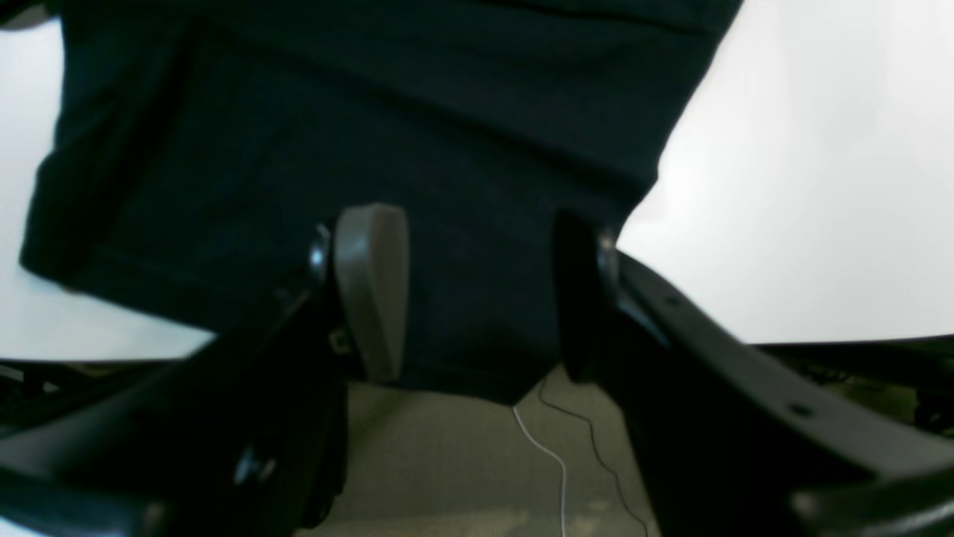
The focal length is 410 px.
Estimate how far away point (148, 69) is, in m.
0.14
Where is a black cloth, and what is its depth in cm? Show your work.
Pixel: (263, 112)
Edge pixels: (32, 202), (638, 202)
Size in the image = 638 − 32 = 606 px
Physical size ≈ 21.9 cm
Depth = focal length × physical size ÷ size in the image = 410 × 21.9 ÷ 606 = 14.8 cm
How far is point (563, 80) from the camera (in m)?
0.17
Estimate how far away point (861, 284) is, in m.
0.19
